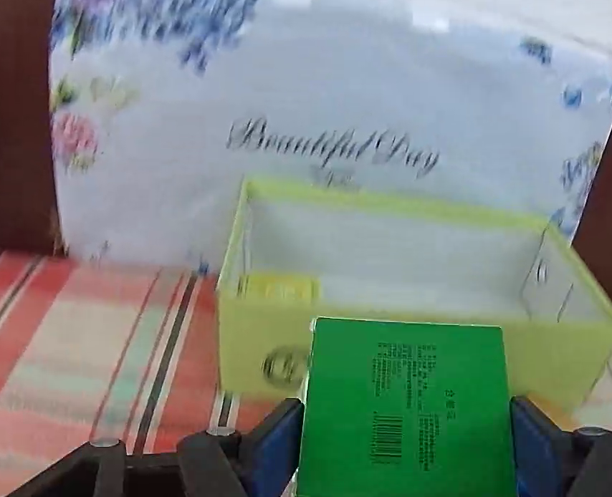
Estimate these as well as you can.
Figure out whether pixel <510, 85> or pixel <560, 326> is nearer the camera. pixel <560, 326>
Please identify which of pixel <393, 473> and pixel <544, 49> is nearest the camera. pixel <393, 473>
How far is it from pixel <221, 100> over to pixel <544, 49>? ~26.5 centimetres
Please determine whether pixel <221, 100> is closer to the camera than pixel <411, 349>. no
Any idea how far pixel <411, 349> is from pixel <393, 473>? ~3.8 centimetres
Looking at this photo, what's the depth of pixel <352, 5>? ~37.4 centimetres
